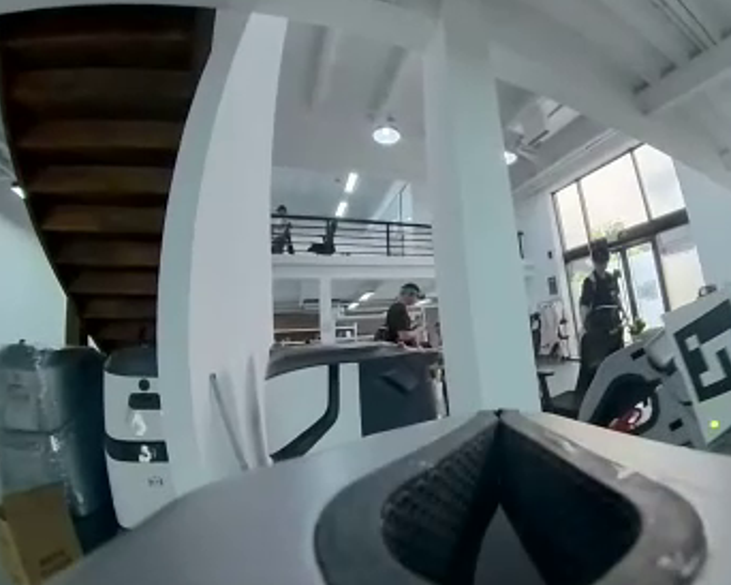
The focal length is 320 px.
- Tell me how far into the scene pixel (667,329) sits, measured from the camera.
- Approximately 15.5 cm.
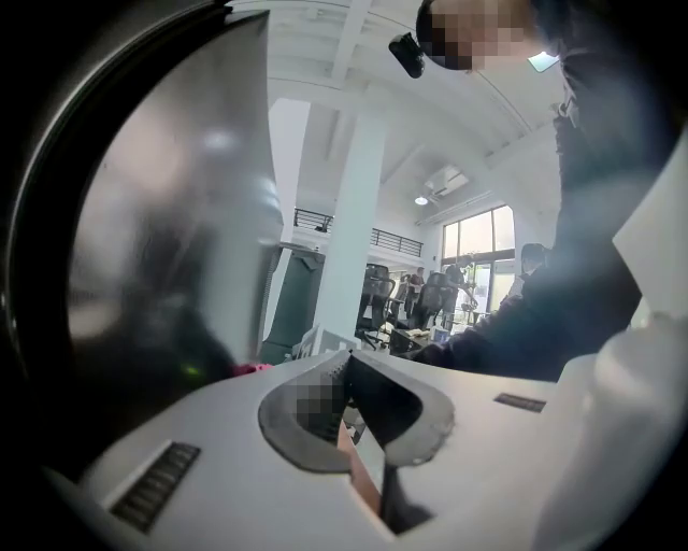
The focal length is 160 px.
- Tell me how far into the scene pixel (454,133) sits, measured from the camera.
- Approximately 327.2 cm.
